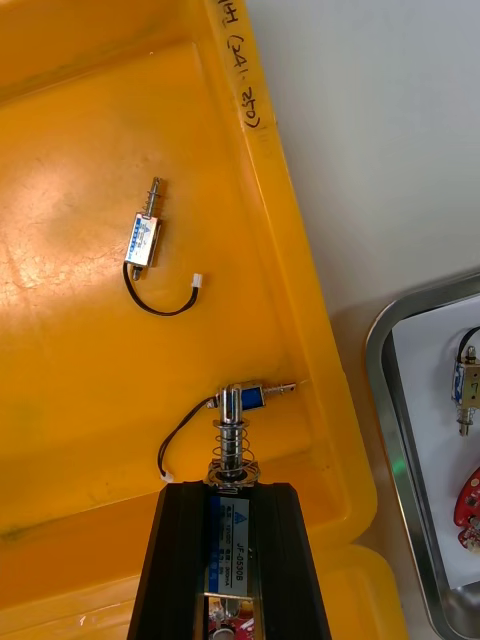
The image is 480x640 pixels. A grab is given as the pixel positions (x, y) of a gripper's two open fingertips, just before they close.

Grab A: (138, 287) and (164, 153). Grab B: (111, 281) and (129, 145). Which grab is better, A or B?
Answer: A

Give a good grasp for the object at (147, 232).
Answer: [[121, 215], [178, 229]]

